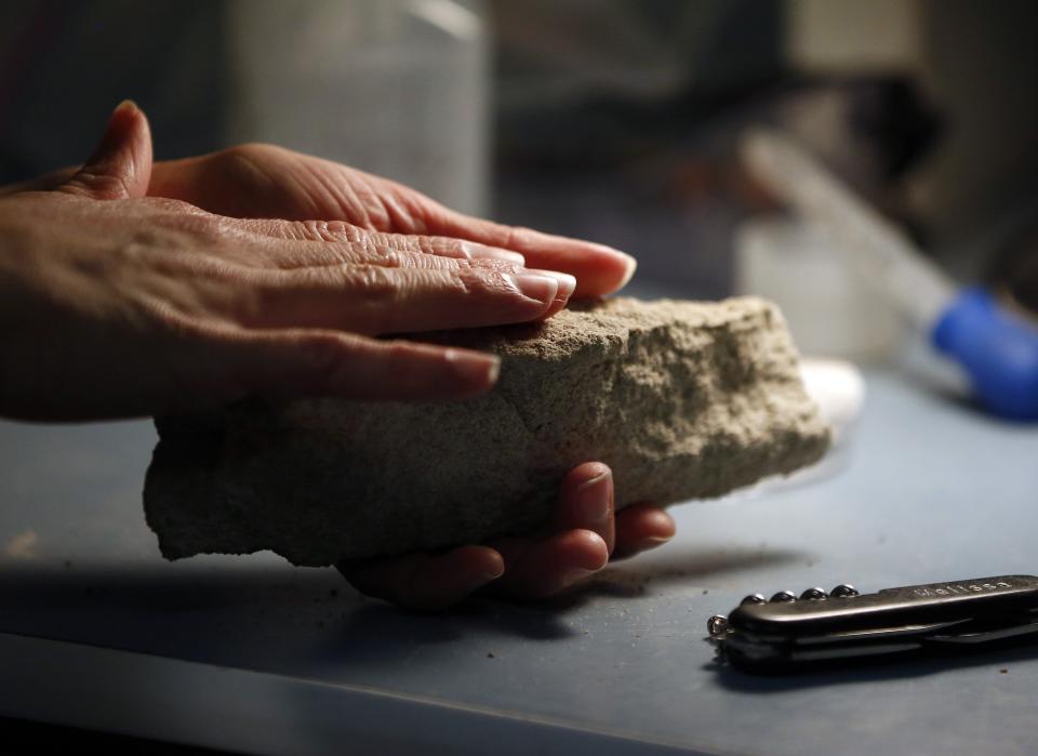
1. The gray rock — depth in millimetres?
Around 394 millimetres.
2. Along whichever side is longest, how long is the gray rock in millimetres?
Around 165 millimetres.
